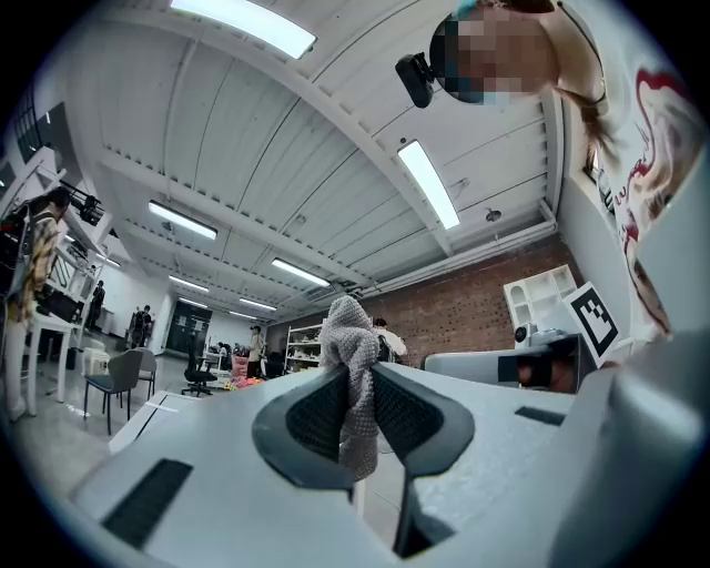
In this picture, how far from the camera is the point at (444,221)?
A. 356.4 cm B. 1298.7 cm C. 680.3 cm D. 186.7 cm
D. 186.7 cm

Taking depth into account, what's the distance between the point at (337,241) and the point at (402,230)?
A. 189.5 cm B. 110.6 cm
B. 110.6 cm

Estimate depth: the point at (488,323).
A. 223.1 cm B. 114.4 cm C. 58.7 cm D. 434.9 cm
A. 223.1 cm

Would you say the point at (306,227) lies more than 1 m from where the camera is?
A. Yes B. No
A. Yes

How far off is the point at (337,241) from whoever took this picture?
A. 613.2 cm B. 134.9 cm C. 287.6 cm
C. 287.6 cm

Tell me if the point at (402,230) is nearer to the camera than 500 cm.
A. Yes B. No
A. Yes

